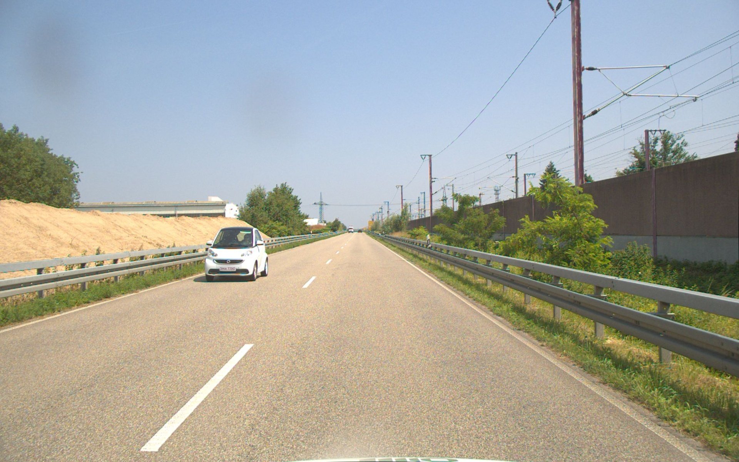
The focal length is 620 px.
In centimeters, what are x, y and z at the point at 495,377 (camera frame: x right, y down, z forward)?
(125, 149, 649)

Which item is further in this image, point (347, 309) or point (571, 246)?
point (571, 246)

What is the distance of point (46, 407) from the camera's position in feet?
17.6

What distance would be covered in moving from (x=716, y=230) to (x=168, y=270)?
635 inches

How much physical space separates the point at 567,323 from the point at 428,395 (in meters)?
4.94

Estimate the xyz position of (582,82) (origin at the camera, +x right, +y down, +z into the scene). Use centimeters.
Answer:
(961, -638, 2886)

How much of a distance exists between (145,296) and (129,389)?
8.94 meters

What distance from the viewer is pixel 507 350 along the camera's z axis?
8.06 metres

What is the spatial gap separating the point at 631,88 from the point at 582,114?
8.49ft

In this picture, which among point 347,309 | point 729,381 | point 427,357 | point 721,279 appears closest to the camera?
point 729,381

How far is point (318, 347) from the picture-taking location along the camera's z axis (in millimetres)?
8084

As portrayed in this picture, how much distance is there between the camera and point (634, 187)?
23.2 m

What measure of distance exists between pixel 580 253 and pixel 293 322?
35.7ft

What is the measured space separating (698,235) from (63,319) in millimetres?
17301

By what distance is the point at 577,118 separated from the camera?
2885cm

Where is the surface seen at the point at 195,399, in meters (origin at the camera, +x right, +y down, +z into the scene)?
(-1.61, 1.46, 5.56)

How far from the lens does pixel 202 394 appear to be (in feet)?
18.8

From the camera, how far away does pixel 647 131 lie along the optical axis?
260 ft

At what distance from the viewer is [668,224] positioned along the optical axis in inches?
816

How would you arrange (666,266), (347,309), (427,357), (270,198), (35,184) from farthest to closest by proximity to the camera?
1. (270,198)
2. (35,184)
3. (666,266)
4. (347,309)
5. (427,357)

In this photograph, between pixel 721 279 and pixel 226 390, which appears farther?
pixel 721 279

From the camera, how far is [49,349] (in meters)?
7.93

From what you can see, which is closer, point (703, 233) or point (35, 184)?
point (703, 233)
